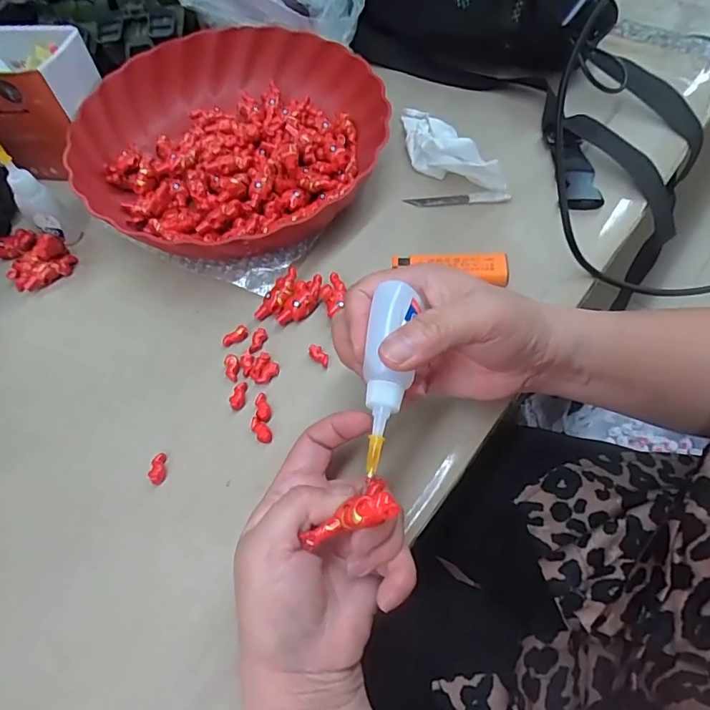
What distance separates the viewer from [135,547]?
28.6cm

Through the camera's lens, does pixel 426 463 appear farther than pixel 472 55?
No

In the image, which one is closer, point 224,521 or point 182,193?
point 224,521

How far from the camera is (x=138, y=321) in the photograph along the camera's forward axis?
37.4 centimetres

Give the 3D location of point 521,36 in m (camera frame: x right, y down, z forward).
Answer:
(0.143, -0.274, 0.429)

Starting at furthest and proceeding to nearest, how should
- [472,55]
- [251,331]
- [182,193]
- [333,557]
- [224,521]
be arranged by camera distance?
1. [472,55]
2. [182,193]
3. [251,331]
4. [224,521]
5. [333,557]

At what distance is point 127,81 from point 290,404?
32.8cm

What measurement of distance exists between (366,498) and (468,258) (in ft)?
0.656

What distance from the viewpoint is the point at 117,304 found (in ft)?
1.257

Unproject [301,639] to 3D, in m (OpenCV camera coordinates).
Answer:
(-0.023, 0.123, 0.215)

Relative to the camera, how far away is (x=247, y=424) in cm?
31.8

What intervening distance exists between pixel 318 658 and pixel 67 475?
196 millimetres

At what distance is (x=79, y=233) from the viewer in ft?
1.368

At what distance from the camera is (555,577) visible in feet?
1.093

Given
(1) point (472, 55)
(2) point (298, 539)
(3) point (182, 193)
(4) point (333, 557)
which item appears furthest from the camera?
(1) point (472, 55)

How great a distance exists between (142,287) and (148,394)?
9.9cm

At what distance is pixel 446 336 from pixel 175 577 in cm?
19.9

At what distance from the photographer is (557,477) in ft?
1.308

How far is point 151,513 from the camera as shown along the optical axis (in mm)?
294

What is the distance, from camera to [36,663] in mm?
264

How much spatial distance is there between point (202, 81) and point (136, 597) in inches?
16.96

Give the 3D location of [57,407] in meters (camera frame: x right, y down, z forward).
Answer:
(-0.201, 0.036, 0.338)
